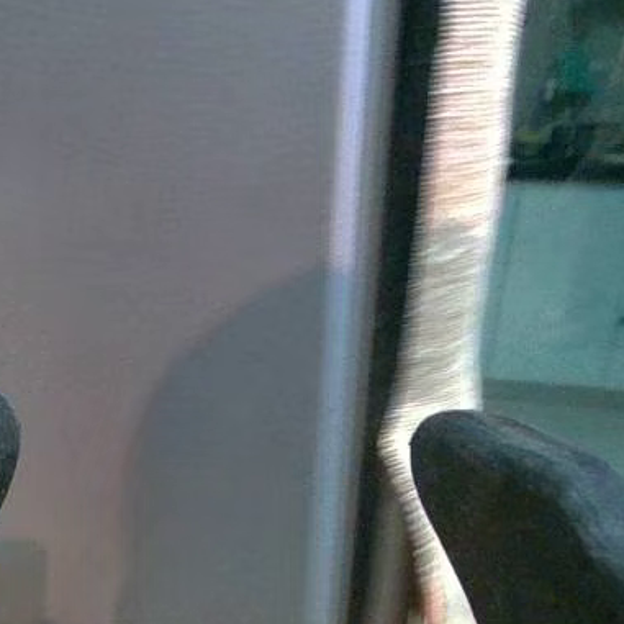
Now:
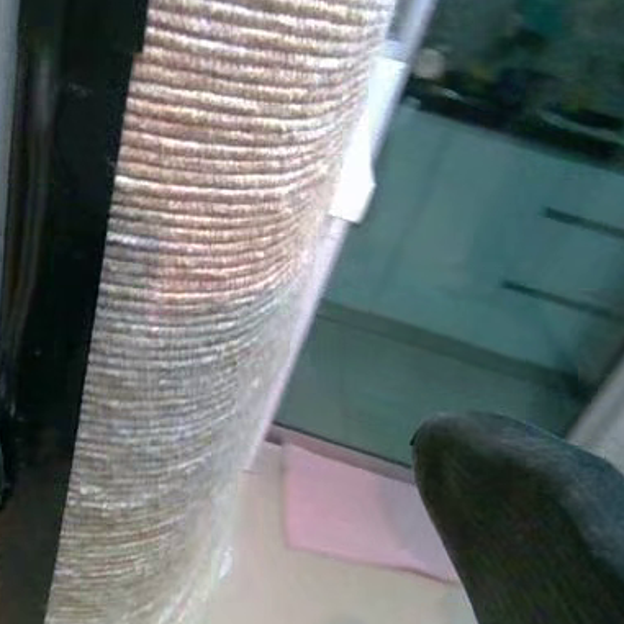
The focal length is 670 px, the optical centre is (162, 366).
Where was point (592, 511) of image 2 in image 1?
on the gripper
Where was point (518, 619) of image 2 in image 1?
on the gripper
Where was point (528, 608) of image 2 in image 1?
on the gripper
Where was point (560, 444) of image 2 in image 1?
on the gripper
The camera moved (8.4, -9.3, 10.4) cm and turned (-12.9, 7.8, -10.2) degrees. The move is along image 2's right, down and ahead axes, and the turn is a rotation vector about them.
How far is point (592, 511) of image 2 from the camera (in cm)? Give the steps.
Match in image 1: it moves with the camera, so can't triangulate
Depth by eye ≈ 6.8 cm
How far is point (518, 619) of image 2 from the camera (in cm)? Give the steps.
Match in image 1: it moves with the camera, so can't triangulate
Depth by eye ≈ 7.4 cm
